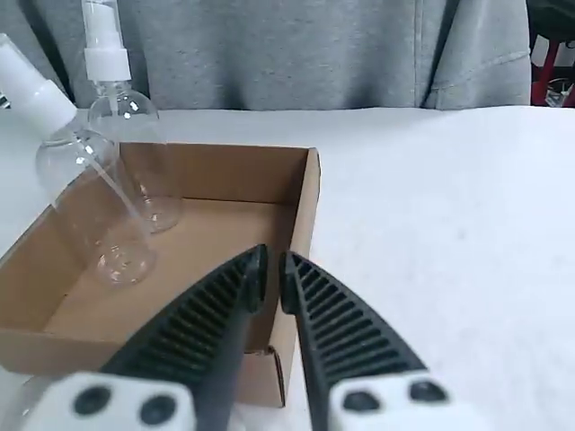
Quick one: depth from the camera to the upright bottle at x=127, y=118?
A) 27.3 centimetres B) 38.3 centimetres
A
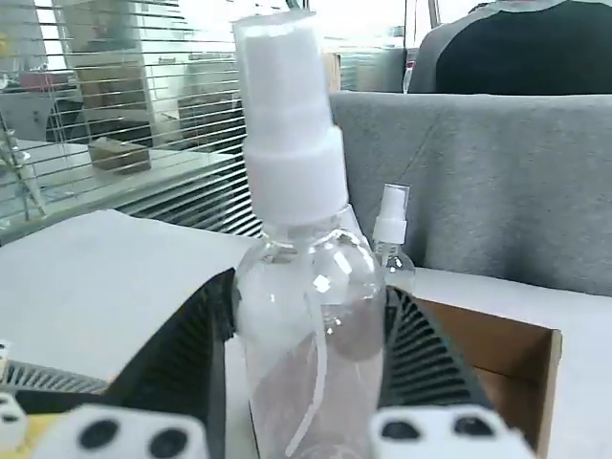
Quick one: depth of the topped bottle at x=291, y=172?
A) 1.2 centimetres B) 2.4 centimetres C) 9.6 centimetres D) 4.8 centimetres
C
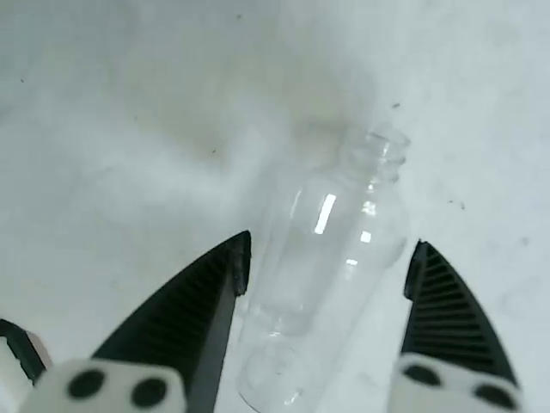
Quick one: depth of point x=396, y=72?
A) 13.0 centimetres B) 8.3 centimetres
A
